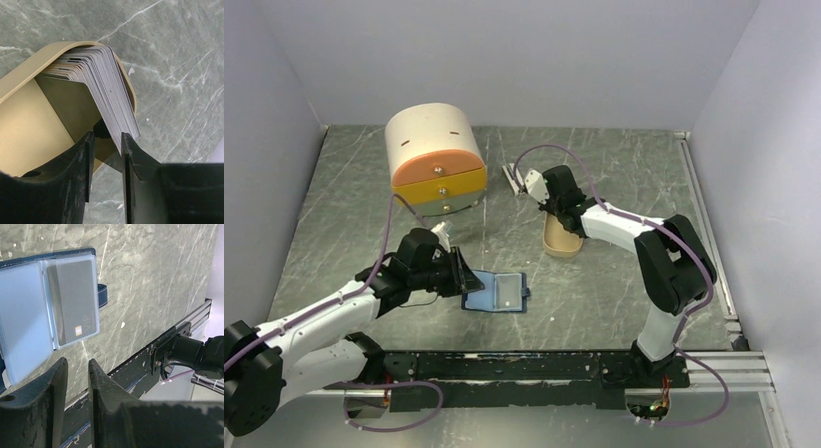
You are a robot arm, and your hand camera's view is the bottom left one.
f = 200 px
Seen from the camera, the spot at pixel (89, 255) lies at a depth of 21.7cm.
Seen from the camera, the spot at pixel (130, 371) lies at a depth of 39.4cm.
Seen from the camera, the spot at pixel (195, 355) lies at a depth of 46.2cm.
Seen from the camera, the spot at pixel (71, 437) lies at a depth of 29.7cm.
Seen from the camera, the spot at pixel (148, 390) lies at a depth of 48.2cm.
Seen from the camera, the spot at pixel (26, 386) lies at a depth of 8.7cm.
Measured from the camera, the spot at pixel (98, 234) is 23.5cm away.
